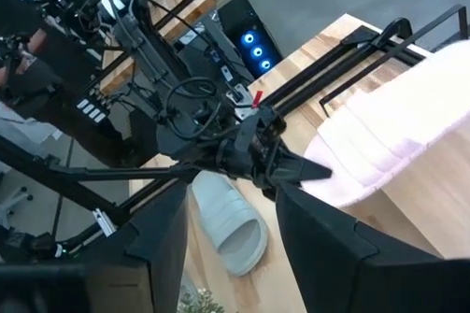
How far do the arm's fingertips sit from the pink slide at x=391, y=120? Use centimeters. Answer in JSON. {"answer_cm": 29.2}
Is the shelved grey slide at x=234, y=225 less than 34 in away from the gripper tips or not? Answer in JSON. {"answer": true}
